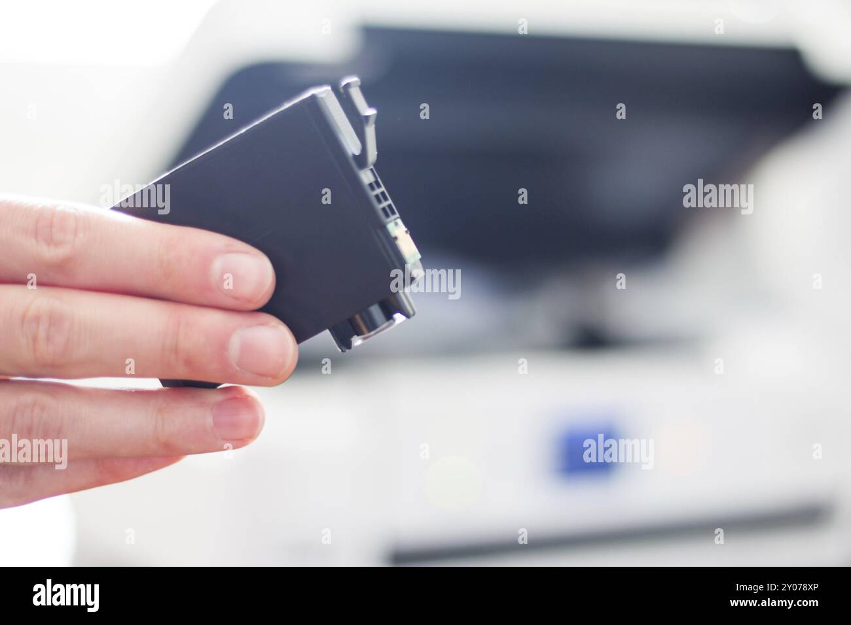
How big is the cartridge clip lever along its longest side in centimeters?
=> 1.8 centimeters
